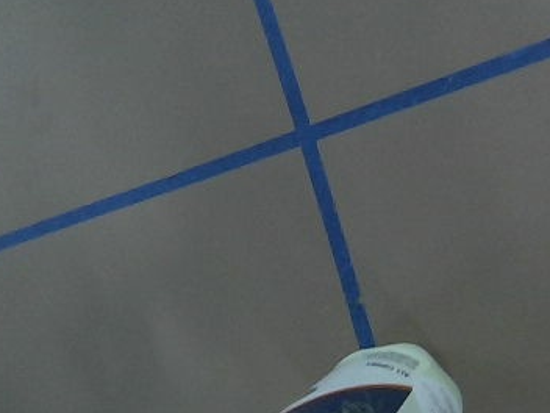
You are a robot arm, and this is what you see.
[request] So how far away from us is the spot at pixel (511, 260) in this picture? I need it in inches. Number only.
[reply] 15.1
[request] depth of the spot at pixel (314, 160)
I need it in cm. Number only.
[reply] 42.6
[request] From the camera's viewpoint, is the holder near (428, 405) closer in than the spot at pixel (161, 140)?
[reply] Yep.
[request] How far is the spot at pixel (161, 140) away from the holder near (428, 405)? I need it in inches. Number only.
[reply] 9.4
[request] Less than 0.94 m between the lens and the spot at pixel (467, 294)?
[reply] Yep.
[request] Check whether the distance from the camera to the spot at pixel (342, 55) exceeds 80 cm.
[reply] Nope.
